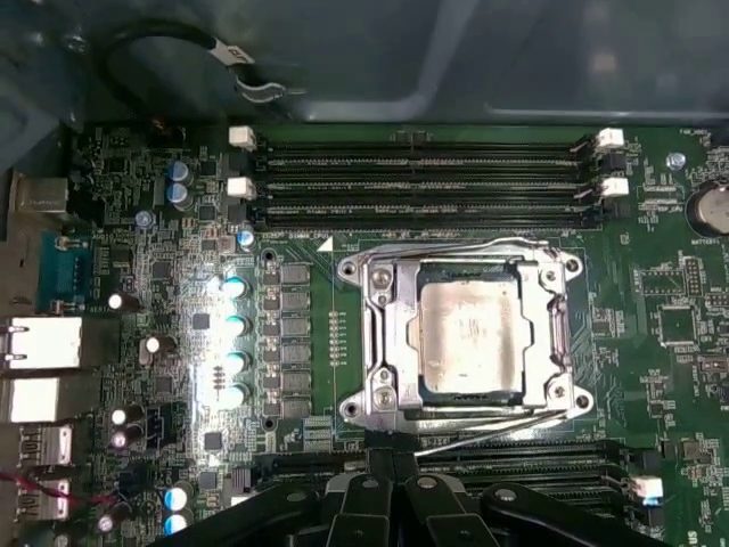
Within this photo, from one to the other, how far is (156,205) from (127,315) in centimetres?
4.6

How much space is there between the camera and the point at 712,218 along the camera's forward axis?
0.193 metres

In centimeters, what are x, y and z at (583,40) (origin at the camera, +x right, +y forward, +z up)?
(7.2, 14.6, 7.8)

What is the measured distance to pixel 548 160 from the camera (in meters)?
0.195

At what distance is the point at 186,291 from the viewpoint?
0.182 meters

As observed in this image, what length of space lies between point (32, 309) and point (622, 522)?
0.235 metres

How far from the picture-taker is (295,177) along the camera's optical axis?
0.186 metres

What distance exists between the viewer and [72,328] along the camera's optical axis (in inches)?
5.87

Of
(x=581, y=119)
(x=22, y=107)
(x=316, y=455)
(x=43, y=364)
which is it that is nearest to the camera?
(x=22, y=107)

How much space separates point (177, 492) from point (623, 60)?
223 mm

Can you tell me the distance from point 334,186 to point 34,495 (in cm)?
15.7

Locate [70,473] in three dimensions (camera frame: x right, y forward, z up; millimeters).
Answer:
(-103, 158, -68)

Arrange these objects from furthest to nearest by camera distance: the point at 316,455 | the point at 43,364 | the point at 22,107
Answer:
the point at 316,455
the point at 43,364
the point at 22,107

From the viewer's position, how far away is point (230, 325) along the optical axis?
17.3 centimetres

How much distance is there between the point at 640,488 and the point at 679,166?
5.44 inches

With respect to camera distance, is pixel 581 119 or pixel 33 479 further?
pixel 581 119

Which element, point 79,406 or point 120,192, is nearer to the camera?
point 79,406

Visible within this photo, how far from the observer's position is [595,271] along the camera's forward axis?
7.61 inches

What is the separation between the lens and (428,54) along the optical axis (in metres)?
0.156

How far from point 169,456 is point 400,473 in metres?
0.100

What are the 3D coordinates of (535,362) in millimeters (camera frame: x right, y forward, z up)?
(69, 180, -33)

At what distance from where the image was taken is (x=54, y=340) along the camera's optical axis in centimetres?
14.8

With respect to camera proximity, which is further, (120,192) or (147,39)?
(120,192)
